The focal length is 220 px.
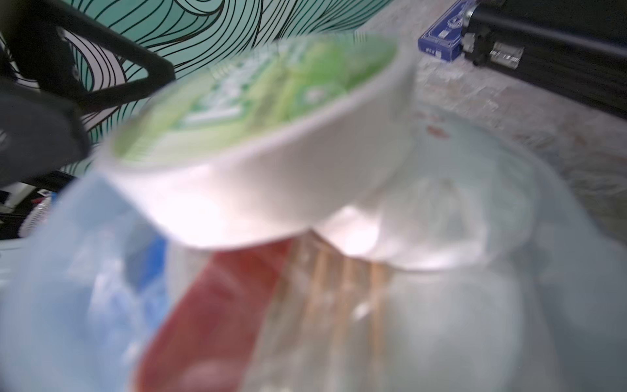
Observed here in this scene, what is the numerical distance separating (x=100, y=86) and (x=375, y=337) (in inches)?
22.29

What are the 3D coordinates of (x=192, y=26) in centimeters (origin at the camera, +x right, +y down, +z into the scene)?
(-22.4, -27.5, 38.8)

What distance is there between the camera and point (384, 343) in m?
0.07

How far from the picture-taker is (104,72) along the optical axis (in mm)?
384

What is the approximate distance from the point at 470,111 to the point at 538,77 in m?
0.07

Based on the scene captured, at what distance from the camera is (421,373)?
2.87 inches

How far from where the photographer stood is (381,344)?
73mm

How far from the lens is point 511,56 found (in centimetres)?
25.1

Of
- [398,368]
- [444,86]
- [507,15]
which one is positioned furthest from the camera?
[444,86]

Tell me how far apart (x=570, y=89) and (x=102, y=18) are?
24.44 inches

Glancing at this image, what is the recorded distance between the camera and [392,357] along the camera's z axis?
0.221 ft

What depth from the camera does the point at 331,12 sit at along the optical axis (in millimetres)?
455

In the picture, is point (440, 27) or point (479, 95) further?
point (440, 27)

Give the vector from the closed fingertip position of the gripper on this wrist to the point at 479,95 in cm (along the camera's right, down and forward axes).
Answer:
(21.3, -17.3, 20.0)

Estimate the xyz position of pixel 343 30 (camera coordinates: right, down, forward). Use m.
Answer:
(0.052, -0.335, 0.486)

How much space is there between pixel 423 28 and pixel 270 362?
493 millimetres

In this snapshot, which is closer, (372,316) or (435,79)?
(372,316)

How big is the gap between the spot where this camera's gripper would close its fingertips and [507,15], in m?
0.36

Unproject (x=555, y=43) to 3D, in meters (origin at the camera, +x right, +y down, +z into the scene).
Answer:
(0.235, -0.140, 0.219)

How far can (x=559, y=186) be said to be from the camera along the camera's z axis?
0.22 m

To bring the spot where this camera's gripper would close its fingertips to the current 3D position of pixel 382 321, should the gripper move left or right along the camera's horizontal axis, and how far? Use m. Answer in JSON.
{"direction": "right", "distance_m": 0.024}

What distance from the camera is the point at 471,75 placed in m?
0.31

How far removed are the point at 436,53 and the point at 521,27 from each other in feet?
0.36

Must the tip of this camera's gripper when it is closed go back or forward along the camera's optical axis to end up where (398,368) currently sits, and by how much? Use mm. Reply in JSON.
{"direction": "back", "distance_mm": 31}

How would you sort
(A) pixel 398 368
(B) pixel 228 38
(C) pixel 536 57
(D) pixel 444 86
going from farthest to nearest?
(B) pixel 228 38 > (D) pixel 444 86 > (C) pixel 536 57 > (A) pixel 398 368

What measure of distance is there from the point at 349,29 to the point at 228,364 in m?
0.58

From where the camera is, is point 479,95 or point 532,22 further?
point 479,95
